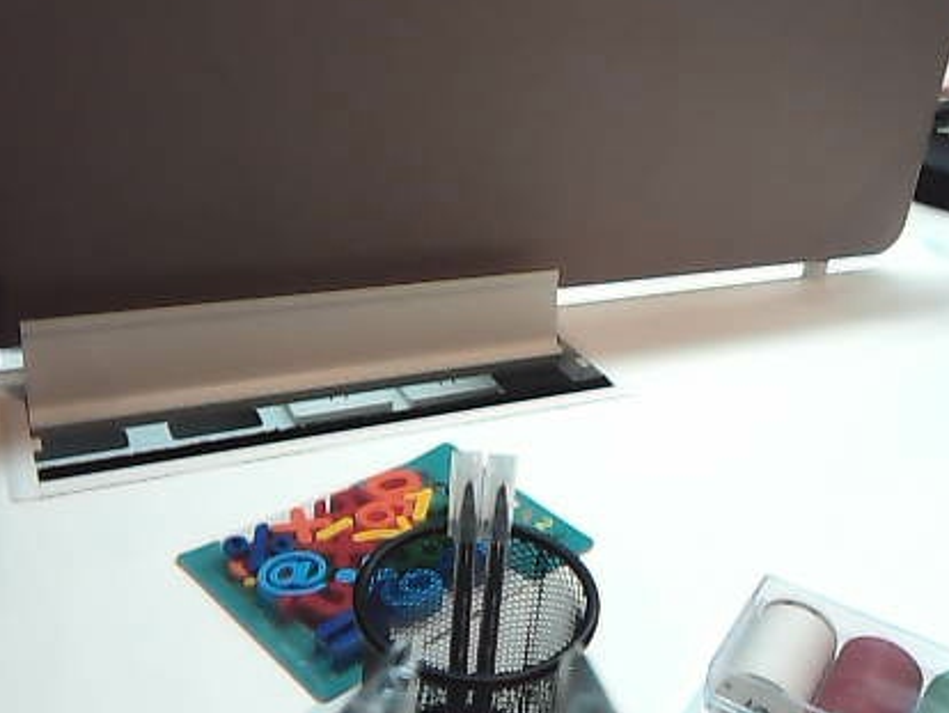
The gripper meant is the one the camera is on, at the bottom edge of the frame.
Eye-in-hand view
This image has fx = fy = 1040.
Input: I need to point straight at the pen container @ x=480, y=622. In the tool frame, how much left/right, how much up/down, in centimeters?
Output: Left 3.5 centimeters, down 23.7 centimeters.
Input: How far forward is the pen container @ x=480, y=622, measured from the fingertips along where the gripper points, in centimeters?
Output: About 22.8 centimeters.
